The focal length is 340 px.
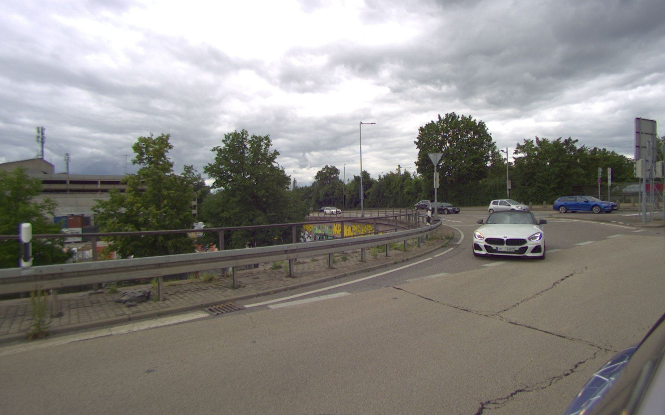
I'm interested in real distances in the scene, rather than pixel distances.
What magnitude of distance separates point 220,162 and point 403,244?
69.3ft

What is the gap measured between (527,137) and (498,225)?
157 ft

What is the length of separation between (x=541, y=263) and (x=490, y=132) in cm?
5490

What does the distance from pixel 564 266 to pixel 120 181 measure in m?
27.2

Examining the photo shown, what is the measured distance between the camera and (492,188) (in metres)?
54.7

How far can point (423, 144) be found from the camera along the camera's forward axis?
60.8 metres

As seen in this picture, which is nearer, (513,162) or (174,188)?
(174,188)

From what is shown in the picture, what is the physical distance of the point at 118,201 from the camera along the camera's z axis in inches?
952

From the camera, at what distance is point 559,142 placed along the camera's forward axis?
46.1 m

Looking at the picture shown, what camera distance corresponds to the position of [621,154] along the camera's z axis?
185 ft

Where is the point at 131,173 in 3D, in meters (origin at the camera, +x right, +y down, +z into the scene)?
(-15.19, -2.27, 26.60)

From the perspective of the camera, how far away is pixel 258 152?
28159 mm

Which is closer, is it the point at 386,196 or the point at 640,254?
the point at 640,254

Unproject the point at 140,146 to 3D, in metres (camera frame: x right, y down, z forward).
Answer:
(-14.28, -4.21, 26.18)

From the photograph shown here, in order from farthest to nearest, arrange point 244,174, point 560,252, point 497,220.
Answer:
point 244,174 → point 497,220 → point 560,252

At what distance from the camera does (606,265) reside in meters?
8.01

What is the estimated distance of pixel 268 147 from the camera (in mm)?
29994

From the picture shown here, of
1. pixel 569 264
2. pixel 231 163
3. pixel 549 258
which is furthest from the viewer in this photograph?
pixel 231 163

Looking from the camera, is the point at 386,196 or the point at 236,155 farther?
the point at 386,196

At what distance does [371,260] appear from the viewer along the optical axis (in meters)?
9.24

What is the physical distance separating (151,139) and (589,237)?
27.5 metres

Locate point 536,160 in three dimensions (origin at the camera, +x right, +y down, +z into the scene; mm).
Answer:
(29307, -5839, 48420)

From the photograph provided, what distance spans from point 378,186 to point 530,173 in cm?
3449
